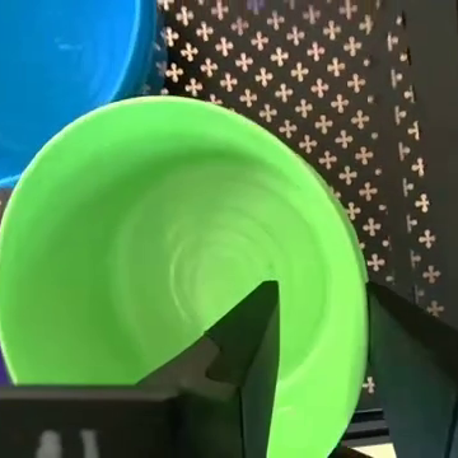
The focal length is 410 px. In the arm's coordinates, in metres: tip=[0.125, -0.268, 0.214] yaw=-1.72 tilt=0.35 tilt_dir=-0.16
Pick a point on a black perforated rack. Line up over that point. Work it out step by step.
Black perforated rack: pixel (382, 153)
Going straight down, the gripper lands at: (311, 273)
Offset right in the picture ≈ 0.032 m
Offset up in the picture ≈ 0.054 m
Picture right, in the arm's axes = (cos(yaw), sin(yaw)) = (cos(-1.72), sin(-1.72)) = (-0.149, -0.989)
Picture up, in the arm's axes = (-sin(yaw), cos(yaw)) = (0.989, -0.149)
Move = offset right * picture right + offset up * picture up = 0.032 * (-0.149, -0.989) + 0.054 * (0.989, -0.149) = (0.049, -0.040) m
Target = tip + move = (0.125, -0.268) + (0.049, -0.040) = (0.174, -0.308) m
Length of the move = sqrt(0.049^2 + (-0.040)^2) = 0.063 m
Lined up to begin with (within 0.02 m)? 0.063 >= 0.02, so no
